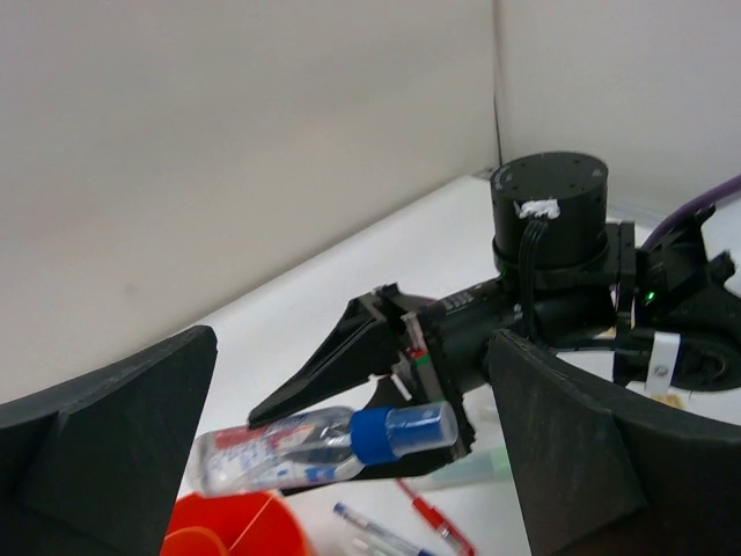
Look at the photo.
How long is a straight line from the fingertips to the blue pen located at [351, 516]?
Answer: Approx. 0.298 metres
